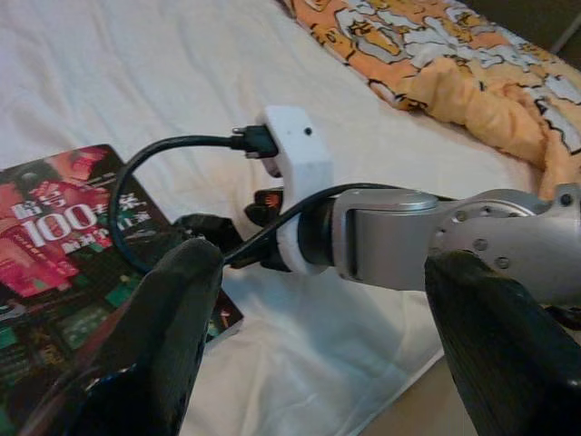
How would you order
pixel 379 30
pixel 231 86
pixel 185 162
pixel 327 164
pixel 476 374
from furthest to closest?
pixel 379 30 > pixel 231 86 > pixel 185 162 > pixel 327 164 > pixel 476 374

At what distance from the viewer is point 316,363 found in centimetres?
28.5

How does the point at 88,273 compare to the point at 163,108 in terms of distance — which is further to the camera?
the point at 163,108

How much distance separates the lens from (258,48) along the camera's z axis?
55.4 centimetres

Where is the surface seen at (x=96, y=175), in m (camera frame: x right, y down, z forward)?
(-0.164, -0.037, 0.308)

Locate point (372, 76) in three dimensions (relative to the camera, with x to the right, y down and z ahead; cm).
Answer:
(12.5, -23.0, 59.4)

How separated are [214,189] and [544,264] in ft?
0.880

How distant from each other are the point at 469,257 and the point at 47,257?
27.1 cm

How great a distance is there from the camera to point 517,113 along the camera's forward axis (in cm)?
57.3

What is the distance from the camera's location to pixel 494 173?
53.4 centimetres

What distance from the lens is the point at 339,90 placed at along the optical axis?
54.5 cm

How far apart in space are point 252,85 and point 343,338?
1.110ft

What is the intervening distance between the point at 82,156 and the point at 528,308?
1.117 feet

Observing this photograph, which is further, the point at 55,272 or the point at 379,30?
the point at 379,30

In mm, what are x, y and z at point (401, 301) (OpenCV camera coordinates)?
(101, 76, 352)

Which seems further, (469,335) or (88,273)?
(88,273)

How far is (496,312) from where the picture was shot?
0.070m

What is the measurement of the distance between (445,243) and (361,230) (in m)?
0.048

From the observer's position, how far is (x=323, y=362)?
0.947 ft

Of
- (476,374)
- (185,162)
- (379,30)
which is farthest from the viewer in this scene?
(379,30)

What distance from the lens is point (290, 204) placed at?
9.40 inches

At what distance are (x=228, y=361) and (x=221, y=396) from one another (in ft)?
0.073

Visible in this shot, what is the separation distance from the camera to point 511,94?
599 mm
